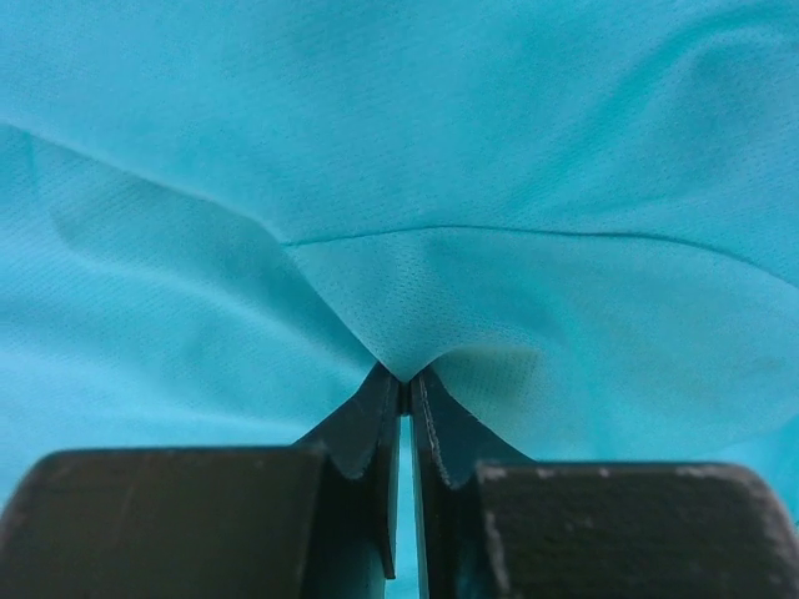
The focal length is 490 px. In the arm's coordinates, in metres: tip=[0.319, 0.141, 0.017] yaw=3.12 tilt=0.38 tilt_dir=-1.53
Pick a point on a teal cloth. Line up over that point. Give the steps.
Teal cloth: at (265, 199)
Where the gripper would land: (404, 366)
Gap right in the picture ≈ -0.033 m
Gap up in the picture ≈ 0.054 m
Picture right, in the arm's axes = (cos(yaw), sin(yaw)) = (cos(3.12), sin(3.12)) = (-1.000, 0.022)
Picture up, in the arm's axes = (-sin(yaw), cos(yaw)) = (-0.022, -1.000)
Move = gap right × picture right + gap up × picture up = -0.033 × (-1.000, 0.022) + 0.054 × (-0.022, -1.000) = (0.032, -0.055) m
Target = tip + move = (0.319, 0.141) + (0.032, -0.055) = (0.351, 0.086) m
Distance to move = √(0.032² + (-0.055)²) = 0.064 m
Lined up already (within 0.02 m)? 0.064 ≥ 0.02, so no
